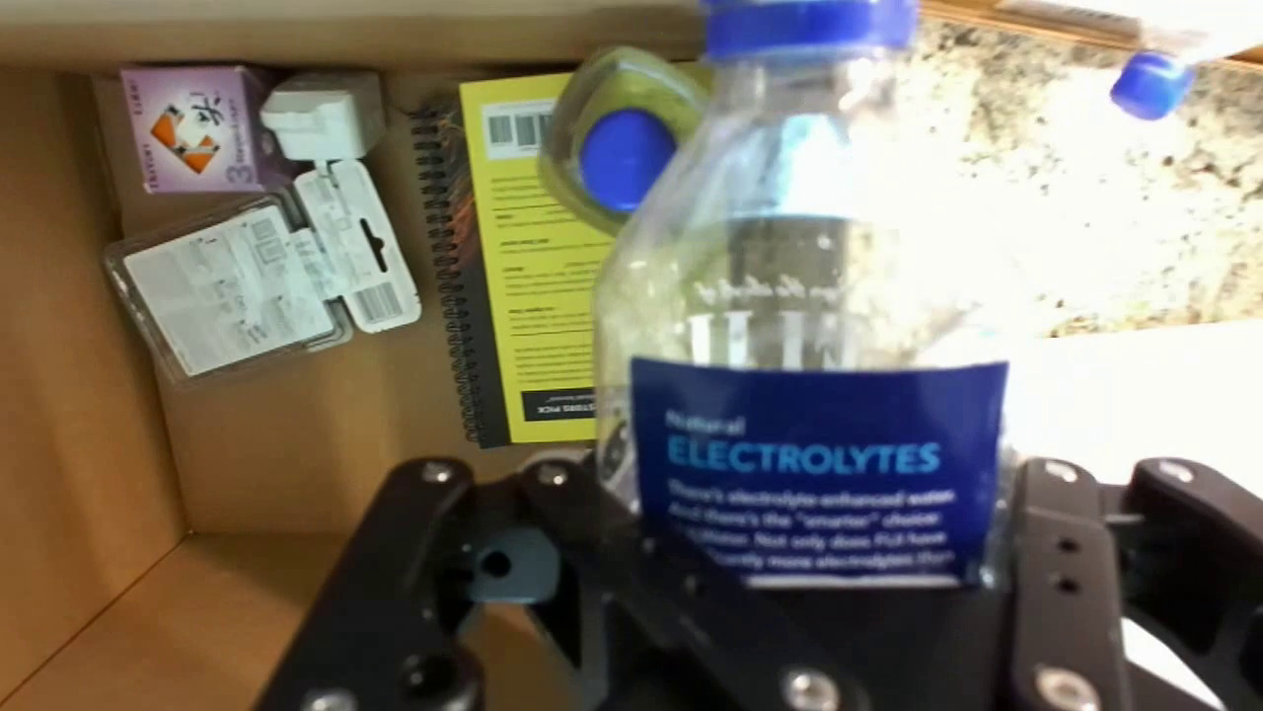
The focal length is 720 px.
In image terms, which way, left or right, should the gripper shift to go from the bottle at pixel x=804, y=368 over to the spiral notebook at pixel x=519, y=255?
left
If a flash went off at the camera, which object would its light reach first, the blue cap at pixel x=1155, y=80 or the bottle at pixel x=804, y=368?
the bottle
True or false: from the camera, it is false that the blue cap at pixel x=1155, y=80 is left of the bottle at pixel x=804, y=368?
true
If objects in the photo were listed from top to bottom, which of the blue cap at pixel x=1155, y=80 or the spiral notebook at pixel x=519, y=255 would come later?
the spiral notebook
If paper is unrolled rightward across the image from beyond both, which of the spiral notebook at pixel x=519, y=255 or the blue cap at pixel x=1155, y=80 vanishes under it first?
the spiral notebook
